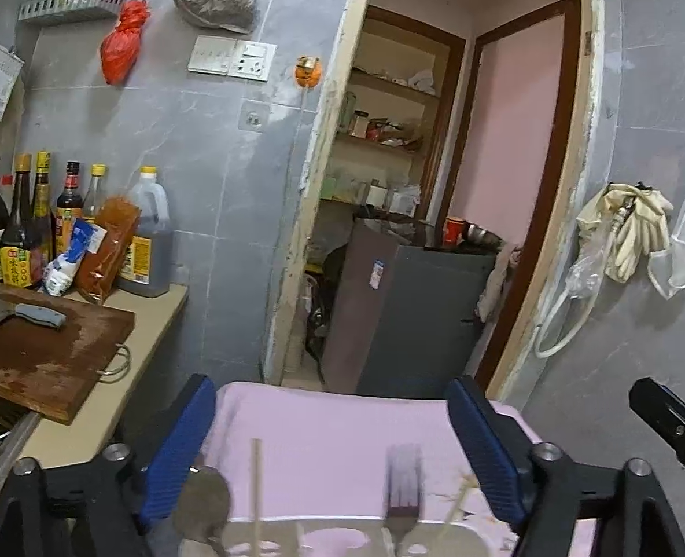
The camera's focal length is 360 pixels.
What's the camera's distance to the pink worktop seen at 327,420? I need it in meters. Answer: around 0.44 m
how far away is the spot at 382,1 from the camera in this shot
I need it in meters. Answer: around 1.63 m
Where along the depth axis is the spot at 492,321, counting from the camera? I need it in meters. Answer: around 1.31 m
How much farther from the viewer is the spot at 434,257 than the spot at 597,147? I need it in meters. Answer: around 0.43 m
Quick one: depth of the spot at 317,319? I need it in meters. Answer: around 1.86 m
